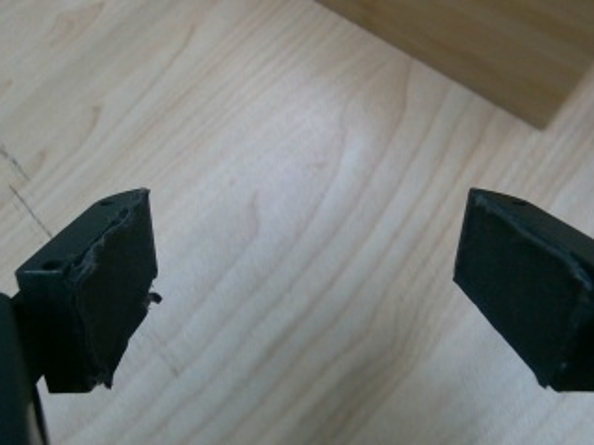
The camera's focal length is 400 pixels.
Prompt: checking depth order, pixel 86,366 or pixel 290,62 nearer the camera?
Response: Pixel 86,366.

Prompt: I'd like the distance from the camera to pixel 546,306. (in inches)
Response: 2.5 inches.

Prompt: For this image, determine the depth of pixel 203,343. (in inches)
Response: 5.5 inches.

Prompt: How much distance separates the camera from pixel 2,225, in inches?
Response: 6.7 inches.

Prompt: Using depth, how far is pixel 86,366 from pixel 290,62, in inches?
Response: 6.4 inches.

